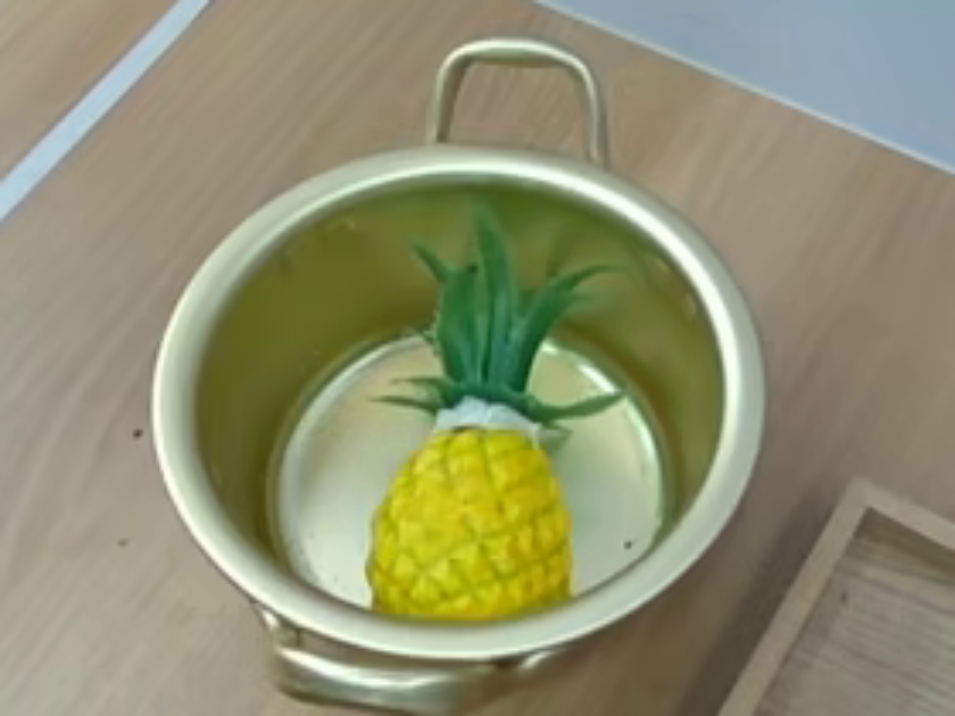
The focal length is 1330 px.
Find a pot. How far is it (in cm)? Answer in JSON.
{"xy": [281, 451], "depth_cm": 42.1}
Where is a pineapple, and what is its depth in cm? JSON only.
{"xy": [468, 523], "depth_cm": 35.4}
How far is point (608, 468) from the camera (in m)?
0.422
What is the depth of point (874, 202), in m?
0.480
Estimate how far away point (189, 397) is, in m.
0.363
